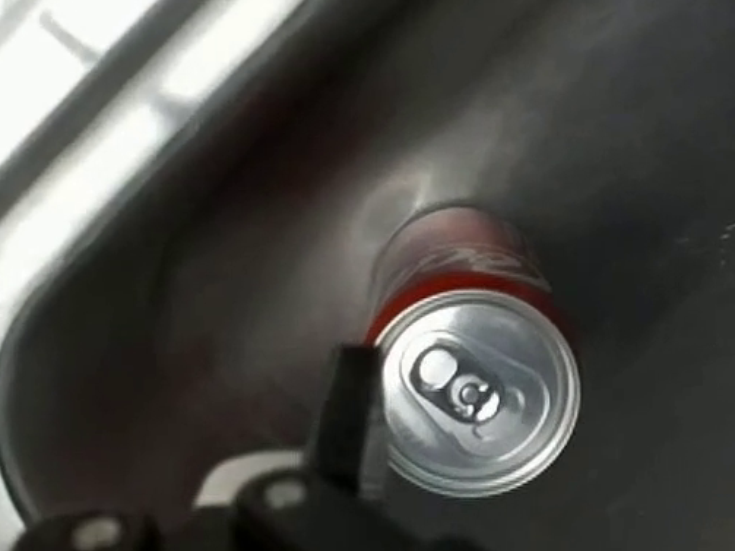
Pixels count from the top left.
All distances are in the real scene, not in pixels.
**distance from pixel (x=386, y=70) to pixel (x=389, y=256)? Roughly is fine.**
6 centimeters.

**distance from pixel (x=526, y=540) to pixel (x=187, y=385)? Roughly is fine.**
13 centimeters.

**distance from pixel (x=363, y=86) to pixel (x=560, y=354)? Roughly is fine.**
13 centimeters.

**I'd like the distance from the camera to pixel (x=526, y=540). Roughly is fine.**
39 centimeters.

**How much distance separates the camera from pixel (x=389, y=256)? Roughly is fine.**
34 centimeters.

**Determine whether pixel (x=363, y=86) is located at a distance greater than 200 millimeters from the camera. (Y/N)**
Y.

